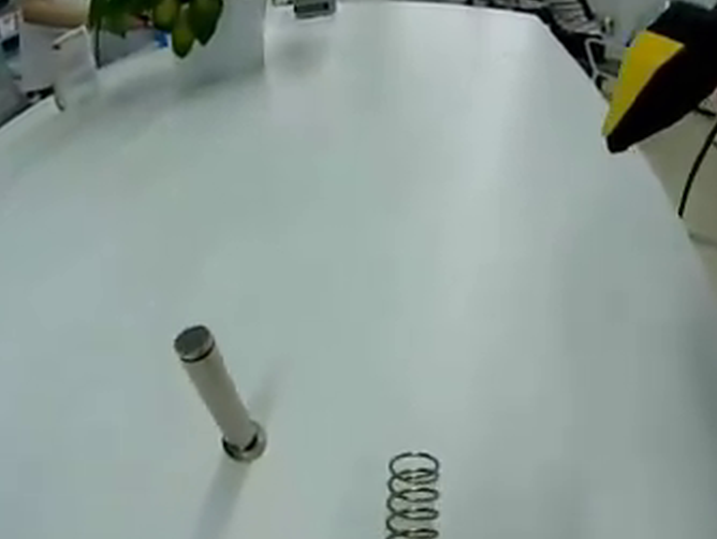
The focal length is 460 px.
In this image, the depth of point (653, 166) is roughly 85 inches.
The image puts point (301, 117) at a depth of 16 inches.
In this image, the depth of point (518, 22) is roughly 44 inches.
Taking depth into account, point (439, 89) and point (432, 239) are 12 inches apart.
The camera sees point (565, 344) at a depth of 7 inches.
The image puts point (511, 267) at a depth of 9 inches.
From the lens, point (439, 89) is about 19 inches away.
